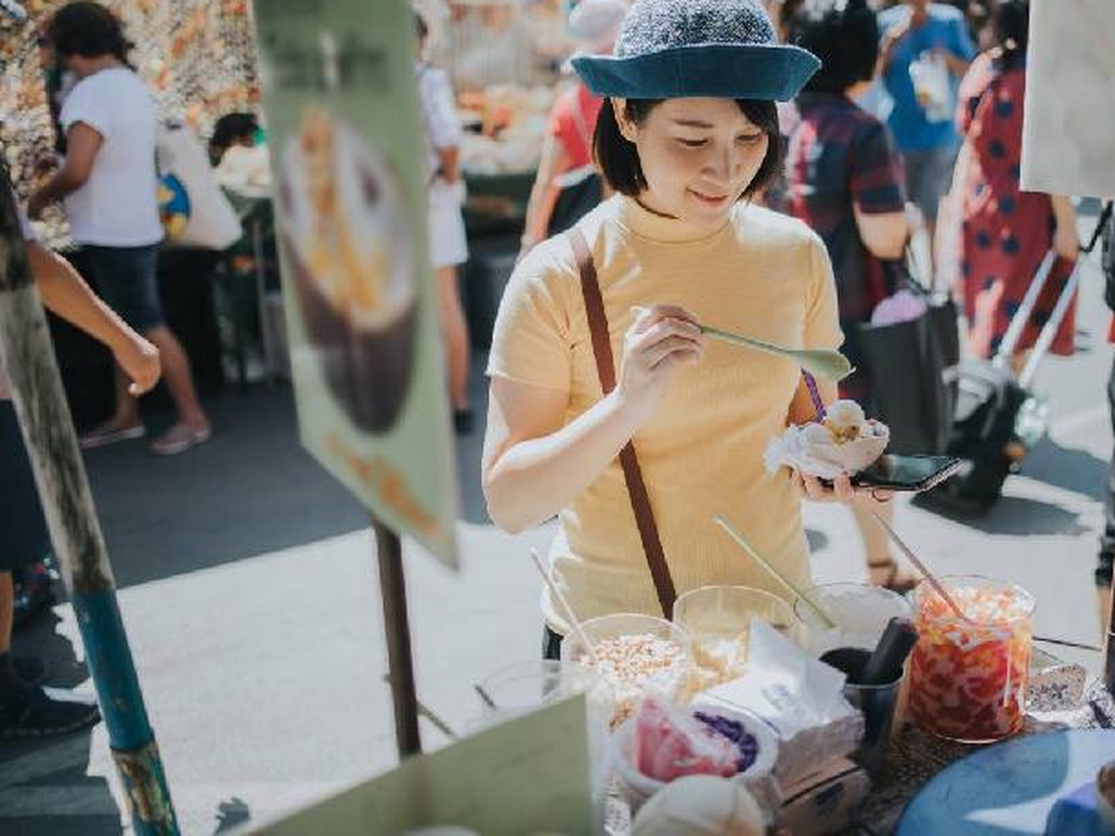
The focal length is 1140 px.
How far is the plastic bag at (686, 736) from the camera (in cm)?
109.5
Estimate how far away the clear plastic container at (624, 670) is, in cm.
133.1
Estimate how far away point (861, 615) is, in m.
1.40
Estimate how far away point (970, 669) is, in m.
1.35
